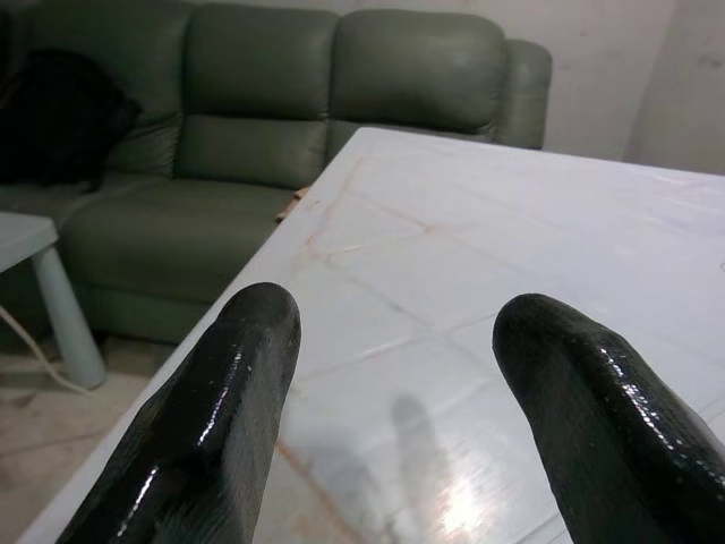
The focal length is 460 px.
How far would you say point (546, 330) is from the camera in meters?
0.083

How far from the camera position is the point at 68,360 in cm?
115.1

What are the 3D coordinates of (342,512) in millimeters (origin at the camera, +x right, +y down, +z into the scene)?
(-9, 86, 162)

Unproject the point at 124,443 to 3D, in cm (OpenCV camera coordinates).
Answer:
(-3.1, 2.2, 5.9)

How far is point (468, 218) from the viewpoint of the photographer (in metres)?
0.448

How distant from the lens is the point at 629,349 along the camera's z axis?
0.072 meters

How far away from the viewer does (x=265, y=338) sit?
76 mm

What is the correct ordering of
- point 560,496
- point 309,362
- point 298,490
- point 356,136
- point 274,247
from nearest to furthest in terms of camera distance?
point 560,496 → point 298,490 → point 309,362 → point 274,247 → point 356,136

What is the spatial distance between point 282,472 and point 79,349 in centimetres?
119.6

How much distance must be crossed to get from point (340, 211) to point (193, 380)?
373mm

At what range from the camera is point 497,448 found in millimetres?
195

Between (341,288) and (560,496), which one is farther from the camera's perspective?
(341,288)

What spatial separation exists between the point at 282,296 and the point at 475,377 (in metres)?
0.162

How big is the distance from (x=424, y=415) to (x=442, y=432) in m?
0.012

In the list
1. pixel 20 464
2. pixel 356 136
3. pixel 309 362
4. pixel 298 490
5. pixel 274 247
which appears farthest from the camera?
pixel 20 464

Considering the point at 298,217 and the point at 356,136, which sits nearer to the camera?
the point at 298,217

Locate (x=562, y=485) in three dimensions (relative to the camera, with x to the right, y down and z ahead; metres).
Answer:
(0.033, 0.036, 0.077)

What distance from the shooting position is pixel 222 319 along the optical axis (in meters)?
0.081

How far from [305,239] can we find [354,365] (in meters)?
0.155

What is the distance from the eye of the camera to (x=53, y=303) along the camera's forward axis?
1.080m

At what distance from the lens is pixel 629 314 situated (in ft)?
1.005

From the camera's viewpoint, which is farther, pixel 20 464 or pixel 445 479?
pixel 20 464

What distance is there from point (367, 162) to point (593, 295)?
356 millimetres
